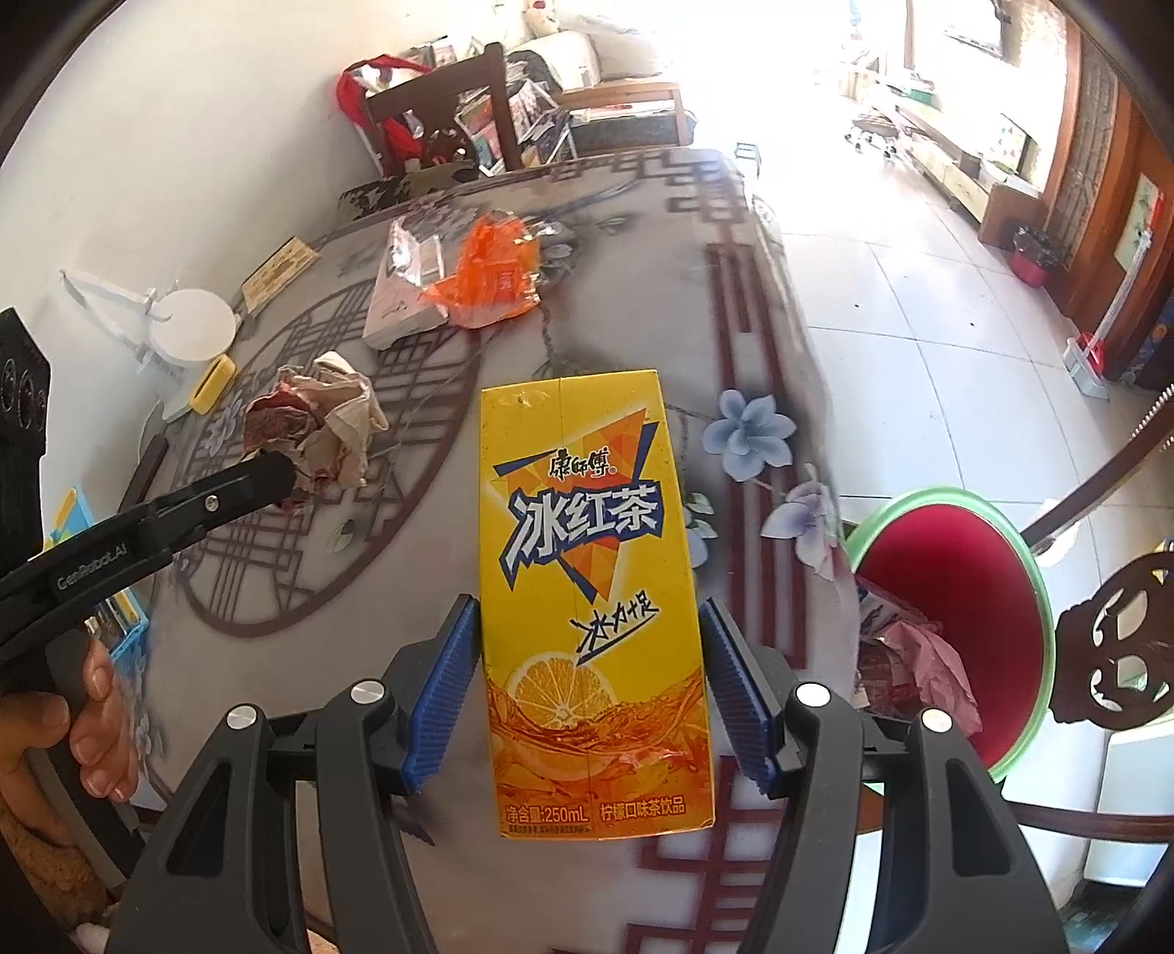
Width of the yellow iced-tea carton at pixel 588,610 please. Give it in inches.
2.1 inches
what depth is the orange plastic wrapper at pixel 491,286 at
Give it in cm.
34.4 centimeters
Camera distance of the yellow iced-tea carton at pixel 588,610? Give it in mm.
109 millimeters
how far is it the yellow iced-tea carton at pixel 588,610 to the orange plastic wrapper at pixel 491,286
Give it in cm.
32.1 centimeters
